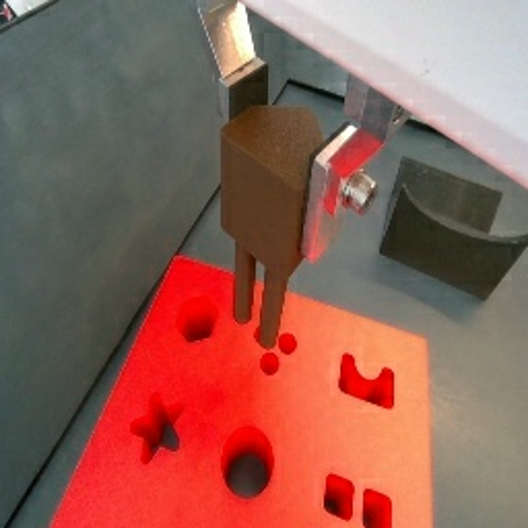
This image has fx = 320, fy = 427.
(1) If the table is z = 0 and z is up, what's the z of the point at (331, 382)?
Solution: 5.0 centimetres
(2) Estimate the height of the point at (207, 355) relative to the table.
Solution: 4.9 centimetres
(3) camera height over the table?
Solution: 28.3 centimetres
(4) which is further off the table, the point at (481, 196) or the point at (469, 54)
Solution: the point at (469, 54)
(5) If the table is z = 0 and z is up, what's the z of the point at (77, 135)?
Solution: 10.3 centimetres
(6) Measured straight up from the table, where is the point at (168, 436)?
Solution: 0.0 centimetres
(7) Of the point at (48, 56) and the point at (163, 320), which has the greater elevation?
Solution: the point at (48, 56)
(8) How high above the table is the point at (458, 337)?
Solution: 0.0 centimetres
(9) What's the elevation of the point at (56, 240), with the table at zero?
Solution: 7.2 centimetres
